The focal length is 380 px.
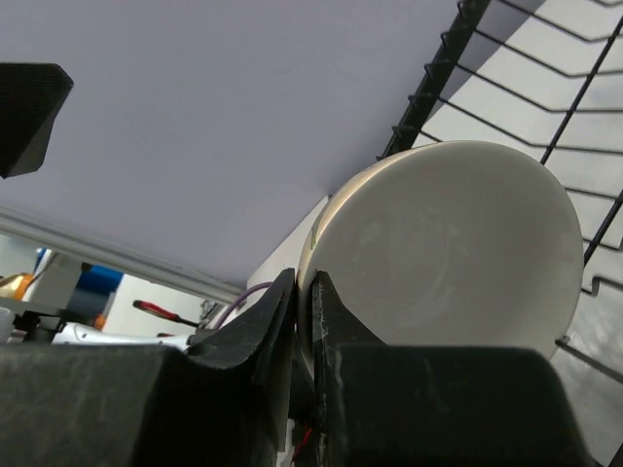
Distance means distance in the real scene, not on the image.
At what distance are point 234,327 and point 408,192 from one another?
0.088 m

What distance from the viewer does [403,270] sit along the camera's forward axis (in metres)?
0.165

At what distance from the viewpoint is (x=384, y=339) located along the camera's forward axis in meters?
0.168

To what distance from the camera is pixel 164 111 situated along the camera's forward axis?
50.7 cm

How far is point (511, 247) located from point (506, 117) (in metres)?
0.247

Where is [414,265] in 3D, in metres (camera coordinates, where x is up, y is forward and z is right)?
(-0.015, 0.166, 0.041)

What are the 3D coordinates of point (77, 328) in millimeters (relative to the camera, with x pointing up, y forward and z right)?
(-112, 437, -280)

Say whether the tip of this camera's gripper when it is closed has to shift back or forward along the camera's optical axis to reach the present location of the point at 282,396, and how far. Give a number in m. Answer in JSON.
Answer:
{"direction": "back", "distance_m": 0.069}

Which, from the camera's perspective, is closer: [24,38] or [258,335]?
[258,335]

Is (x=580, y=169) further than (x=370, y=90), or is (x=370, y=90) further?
(x=370, y=90)

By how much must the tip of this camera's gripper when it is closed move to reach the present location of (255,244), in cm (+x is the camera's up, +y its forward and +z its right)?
(-0.6, 54.7, -11.1)

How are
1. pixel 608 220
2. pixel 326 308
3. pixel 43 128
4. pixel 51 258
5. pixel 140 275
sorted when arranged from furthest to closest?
pixel 51 258 > pixel 140 275 > pixel 608 220 > pixel 43 128 > pixel 326 308

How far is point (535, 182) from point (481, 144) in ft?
0.099

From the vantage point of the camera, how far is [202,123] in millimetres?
519

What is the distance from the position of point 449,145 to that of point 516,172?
0.031 m

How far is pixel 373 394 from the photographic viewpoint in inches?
1.22

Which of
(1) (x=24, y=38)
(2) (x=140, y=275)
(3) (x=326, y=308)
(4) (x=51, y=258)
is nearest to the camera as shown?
(3) (x=326, y=308)

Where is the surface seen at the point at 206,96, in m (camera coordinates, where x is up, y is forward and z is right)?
(0.174, 0.493, -0.146)

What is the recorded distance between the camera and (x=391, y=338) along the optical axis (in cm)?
16.9

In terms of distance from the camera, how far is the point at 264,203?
627mm

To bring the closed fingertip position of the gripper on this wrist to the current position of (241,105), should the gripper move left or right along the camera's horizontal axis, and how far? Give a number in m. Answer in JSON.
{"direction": "left", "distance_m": 0.097}

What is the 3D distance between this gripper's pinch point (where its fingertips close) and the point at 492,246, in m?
0.081

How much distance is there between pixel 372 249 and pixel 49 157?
0.594 m

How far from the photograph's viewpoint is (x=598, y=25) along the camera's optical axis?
0.309 metres

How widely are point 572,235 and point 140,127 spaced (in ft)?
1.743

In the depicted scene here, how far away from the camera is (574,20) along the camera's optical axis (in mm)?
331

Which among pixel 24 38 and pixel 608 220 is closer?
pixel 608 220
